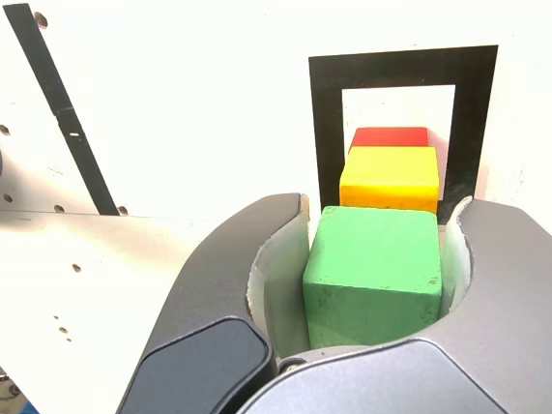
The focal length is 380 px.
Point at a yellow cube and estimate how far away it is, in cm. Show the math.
Position in the image: (396, 178)
Endpoints: (343, 172), (438, 180)
Apparent size = sqrt((438 - 343)^2 + (180 - 172)^2) = 95 px
Actual size: about 3.9 cm
Depth = focal length * actual size / apparent size = 380 * 3.9 / 95 = 15.6 cm
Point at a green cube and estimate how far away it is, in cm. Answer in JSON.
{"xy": [372, 282], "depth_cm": 10.4}
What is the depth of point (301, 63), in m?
0.21
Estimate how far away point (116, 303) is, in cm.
37.6
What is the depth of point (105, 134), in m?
0.27
